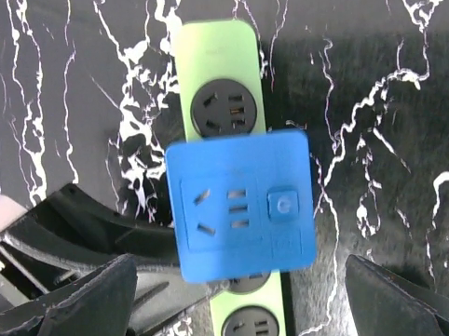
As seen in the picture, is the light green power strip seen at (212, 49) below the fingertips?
No.
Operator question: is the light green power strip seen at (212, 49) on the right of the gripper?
No.
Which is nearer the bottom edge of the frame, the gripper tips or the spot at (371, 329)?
The spot at (371, 329).
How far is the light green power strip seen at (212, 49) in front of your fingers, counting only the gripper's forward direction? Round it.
4 in.
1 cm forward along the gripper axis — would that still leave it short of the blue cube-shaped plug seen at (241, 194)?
Yes.
